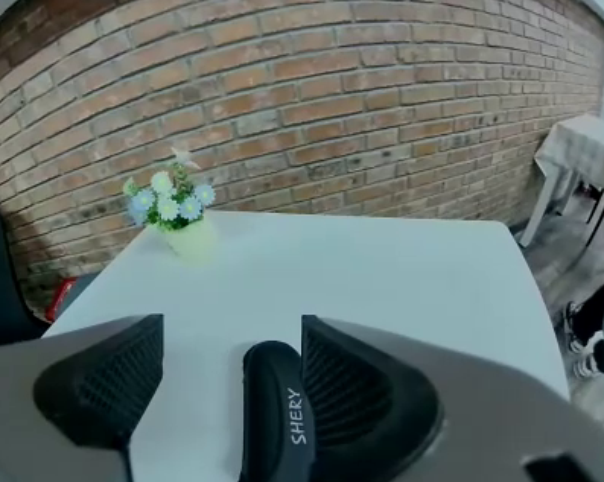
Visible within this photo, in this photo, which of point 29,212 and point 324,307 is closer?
point 324,307

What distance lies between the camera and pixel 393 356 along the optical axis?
0.220 feet

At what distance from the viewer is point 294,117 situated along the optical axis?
0.558 m

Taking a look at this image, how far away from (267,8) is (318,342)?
0.629 meters

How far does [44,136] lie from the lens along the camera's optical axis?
332mm

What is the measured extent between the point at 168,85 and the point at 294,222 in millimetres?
442

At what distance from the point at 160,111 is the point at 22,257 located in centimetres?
91.1

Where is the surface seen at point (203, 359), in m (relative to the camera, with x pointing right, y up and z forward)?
(-0.118, -0.159, 0.270)

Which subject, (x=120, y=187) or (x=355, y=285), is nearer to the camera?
(x=355, y=285)

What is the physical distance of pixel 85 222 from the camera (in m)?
0.533

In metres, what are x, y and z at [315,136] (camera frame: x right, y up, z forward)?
(0.048, 0.284, 0.607)

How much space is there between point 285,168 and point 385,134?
0.326 m

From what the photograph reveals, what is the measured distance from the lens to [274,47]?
434mm

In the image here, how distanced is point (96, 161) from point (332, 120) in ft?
2.226

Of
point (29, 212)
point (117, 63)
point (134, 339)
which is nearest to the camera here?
point (134, 339)

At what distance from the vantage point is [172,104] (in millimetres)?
433

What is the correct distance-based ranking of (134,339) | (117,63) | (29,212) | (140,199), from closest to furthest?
(134,339)
(140,199)
(117,63)
(29,212)

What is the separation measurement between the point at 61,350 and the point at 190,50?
0.599 meters

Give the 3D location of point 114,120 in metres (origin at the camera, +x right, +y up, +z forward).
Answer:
(-0.456, 0.301, 0.399)

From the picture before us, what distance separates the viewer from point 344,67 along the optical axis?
1.686 feet

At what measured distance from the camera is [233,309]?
0.329 m

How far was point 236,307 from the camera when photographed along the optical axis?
0.332m

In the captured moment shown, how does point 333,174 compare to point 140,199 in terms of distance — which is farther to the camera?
point 333,174
